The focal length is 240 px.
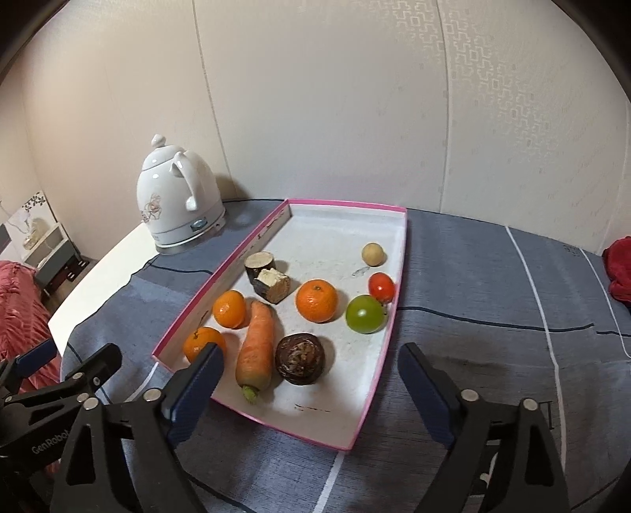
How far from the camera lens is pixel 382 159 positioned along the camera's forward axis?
1.065ft

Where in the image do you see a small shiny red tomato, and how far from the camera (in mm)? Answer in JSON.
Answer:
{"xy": [381, 287], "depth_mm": 219}

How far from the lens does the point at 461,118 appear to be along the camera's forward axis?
233 mm

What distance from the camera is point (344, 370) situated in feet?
0.61

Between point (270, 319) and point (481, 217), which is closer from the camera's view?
point (270, 319)

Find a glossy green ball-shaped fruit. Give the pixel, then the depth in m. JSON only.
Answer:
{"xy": [365, 315], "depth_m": 0.192}

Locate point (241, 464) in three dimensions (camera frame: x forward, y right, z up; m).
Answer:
(0.133, -0.051, -0.138)

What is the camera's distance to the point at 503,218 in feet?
0.97

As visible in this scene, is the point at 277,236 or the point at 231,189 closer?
the point at 277,236

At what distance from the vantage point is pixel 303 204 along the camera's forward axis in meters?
0.37

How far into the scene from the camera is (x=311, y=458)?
0.441ft

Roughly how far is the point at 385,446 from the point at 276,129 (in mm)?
433

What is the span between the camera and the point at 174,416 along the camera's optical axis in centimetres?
5.8

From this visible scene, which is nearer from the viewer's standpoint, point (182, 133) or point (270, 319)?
point (270, 319)

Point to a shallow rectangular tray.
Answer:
[396,253]

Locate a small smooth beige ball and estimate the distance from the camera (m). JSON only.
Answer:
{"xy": [373, 253], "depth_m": 0.260}

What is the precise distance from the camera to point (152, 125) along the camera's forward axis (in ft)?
1.30

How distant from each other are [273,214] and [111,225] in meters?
0.95

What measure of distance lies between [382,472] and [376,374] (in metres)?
0.07

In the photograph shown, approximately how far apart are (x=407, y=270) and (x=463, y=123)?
23.0cm

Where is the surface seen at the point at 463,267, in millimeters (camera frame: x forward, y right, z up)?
(250, 184, 10)
